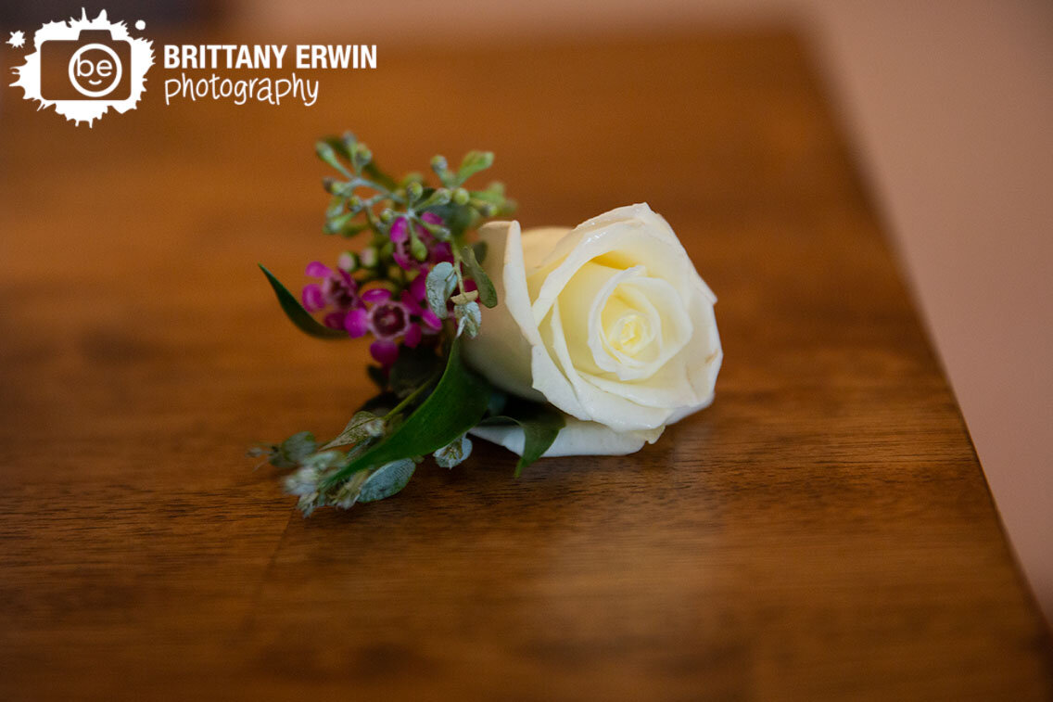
- Please compute the straight-line distance between the boutonniere at x=489, y=329 and the cream colored petal at x=519, y=336. Answer in cm. Number only.
= 0.9
- Between the green leaf at x=430, y=419 and point x=223, y=338, which is at greater depth?
= point x=223, y=338
- At what distance from the camera does point x=181, y=456 appear (cm)? Number only.
= 30.5
- how far between the green leaf at x=430, y=419 and point x=705, y=559
Answer in cm. Number only.
= 6.2
- From the camera, how far is the cream colored petal at x=519, y=336 (cm)? Number only.
= 27.1
- For this image, is the camera closer to the boutonniere or not, when compared with point x=120, y=298?
= Yes.
